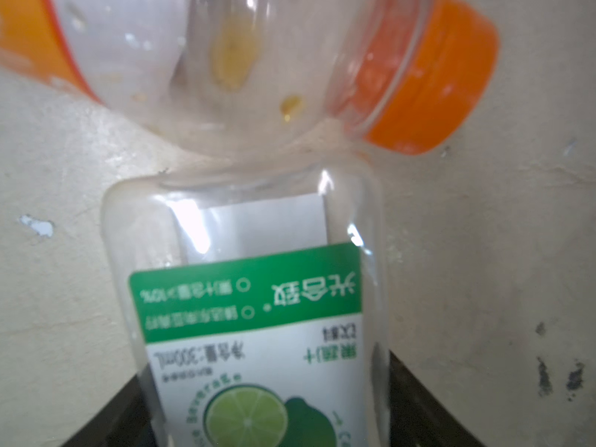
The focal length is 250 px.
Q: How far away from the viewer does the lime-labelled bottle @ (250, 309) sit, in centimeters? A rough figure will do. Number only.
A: 6
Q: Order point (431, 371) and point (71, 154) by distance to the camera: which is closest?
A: point (71, 154)
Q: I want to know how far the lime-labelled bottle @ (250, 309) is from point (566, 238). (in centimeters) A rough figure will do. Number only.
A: 14
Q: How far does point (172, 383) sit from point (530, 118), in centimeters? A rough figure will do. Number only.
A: 15
